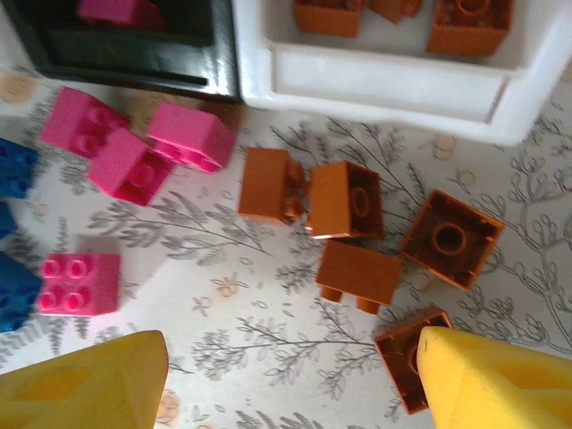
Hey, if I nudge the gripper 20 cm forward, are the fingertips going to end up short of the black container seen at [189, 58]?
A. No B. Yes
A.
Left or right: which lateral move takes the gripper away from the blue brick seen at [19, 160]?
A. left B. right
B.
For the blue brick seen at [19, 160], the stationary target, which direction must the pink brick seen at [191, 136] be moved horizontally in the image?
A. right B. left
B.
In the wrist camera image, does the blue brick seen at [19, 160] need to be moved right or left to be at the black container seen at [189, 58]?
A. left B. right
B.
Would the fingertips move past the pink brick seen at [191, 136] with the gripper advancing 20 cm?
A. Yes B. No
A.
